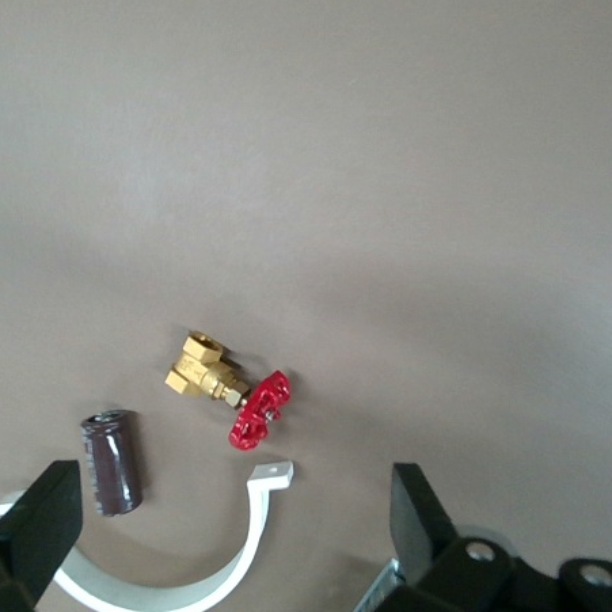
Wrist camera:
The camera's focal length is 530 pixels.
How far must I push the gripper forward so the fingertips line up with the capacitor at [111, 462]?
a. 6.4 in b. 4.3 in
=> a
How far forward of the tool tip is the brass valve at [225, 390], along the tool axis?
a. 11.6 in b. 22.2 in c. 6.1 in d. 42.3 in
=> c
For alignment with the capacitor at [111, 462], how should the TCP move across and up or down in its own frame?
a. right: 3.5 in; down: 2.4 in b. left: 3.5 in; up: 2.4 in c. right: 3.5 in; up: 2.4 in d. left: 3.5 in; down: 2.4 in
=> d
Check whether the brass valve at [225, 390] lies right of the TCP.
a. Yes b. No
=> b
